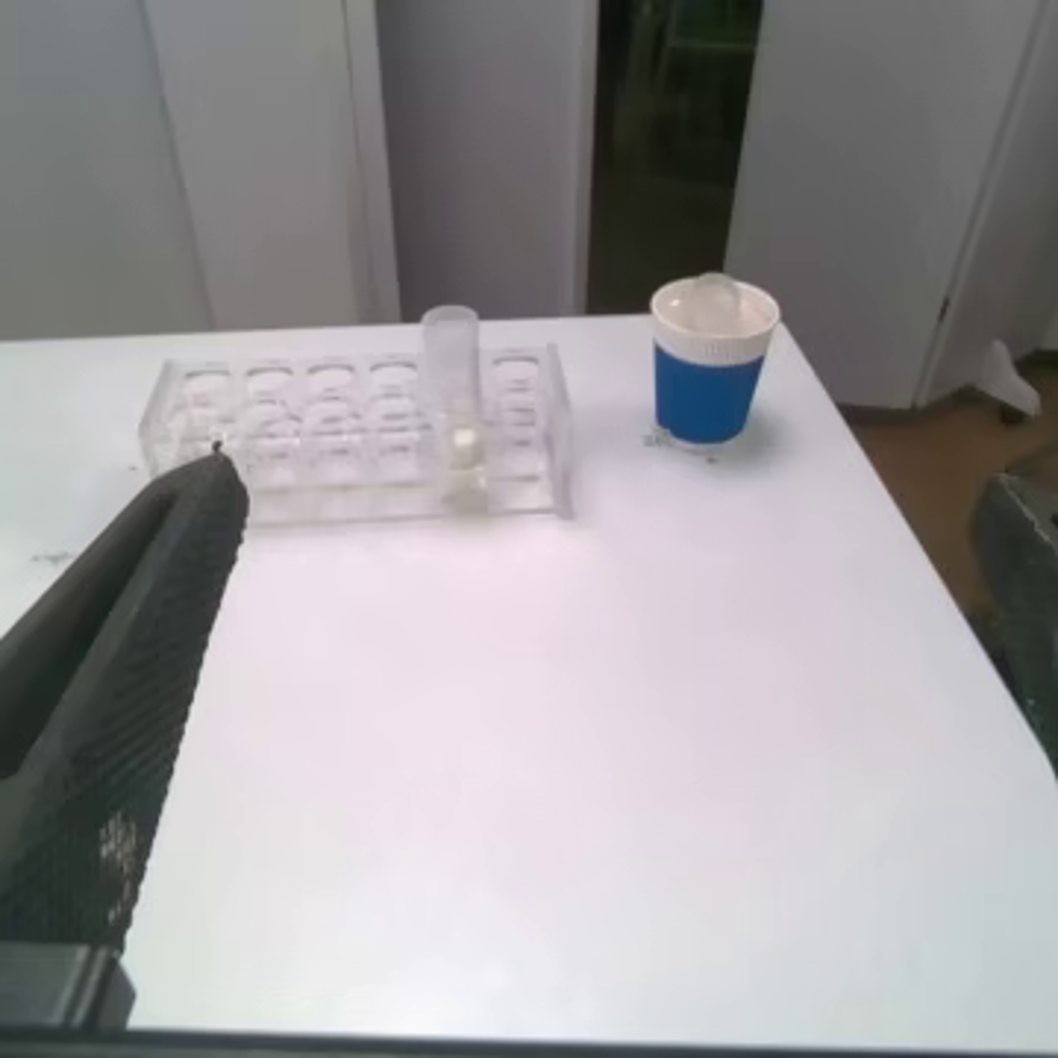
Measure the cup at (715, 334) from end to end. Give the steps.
Actual size: about 10.4 cm
Edge pixels: (715, 274), (715, 442)
Size in the image = 442 - 274 = 168 px
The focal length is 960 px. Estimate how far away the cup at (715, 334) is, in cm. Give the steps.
Depth = focal length * actual size / size in the image = 960 * 10.4 / 168 = 59.4 cm
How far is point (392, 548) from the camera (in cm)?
54.9
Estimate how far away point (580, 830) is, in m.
0.41
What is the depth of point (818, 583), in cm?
52.8
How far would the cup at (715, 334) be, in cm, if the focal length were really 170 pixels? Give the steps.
Depth = focal length * actual size / size in the image = 170 * 10.4 / 168 = 10.5 cm
